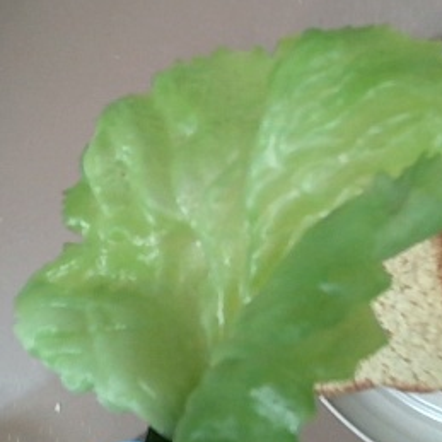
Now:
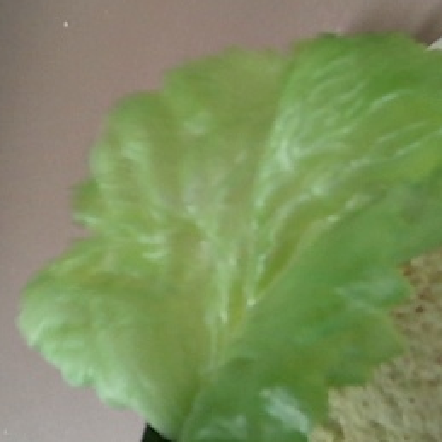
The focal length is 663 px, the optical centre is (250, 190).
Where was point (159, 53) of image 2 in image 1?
[138, 24]
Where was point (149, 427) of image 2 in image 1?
on the gripper
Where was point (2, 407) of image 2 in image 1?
out of view
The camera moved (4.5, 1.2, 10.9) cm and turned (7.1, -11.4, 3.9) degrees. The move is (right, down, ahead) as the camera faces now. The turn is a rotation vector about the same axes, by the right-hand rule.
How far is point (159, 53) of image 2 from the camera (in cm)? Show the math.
In image 1: (138, 24)
Lens distortion: small
Corrected for the turn = (138, 24) rotated by (-7.1, 11.4, -3.9) degrees = (264, 114)
Shift in x = 264 − 159 = 105 px
Pixels from centre = 264 − 250 = 14 px
Depth = (focal length × move right − pixels from centre × move ahead) ÷ shift = (663 × 4.5 − 14 × 10.9) ÷ 105 = (2983.5 − 152.6) ÷ 105 = 2830.9 ÷ 105 = 27.0 cm
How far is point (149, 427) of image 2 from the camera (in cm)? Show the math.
In image 1: it moves with the camera, so can't triangulate
Estimated depth ≈ 13.9 cm
